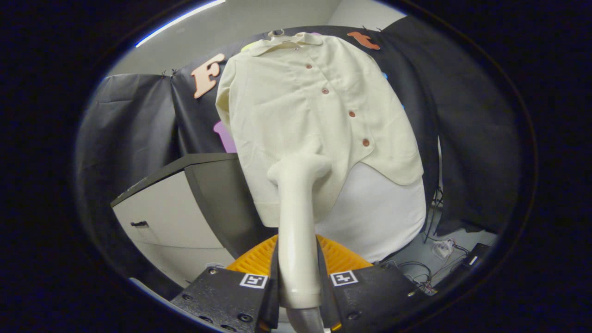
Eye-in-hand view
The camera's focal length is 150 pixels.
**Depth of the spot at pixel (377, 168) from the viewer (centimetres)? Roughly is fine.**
29

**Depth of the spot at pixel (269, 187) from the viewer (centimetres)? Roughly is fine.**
29

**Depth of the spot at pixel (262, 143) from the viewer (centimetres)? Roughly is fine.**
29

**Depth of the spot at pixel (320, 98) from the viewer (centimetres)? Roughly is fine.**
29

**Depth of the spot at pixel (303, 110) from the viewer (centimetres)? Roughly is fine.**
29

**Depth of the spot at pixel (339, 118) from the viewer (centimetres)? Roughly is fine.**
29

